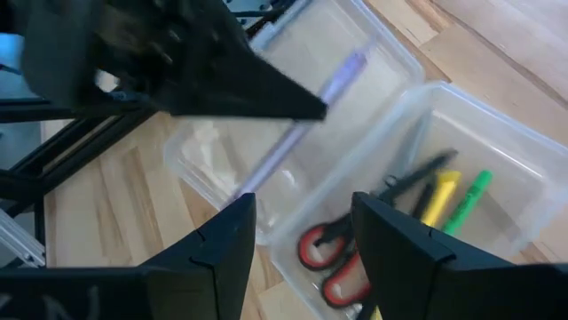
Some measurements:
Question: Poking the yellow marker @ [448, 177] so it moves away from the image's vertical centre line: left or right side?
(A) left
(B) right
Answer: A

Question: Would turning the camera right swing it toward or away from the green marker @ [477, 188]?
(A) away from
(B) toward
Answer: B

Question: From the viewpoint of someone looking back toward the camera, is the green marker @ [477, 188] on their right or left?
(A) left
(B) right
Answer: A

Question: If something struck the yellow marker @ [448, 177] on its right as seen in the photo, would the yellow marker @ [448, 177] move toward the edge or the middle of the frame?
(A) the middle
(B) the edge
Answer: A

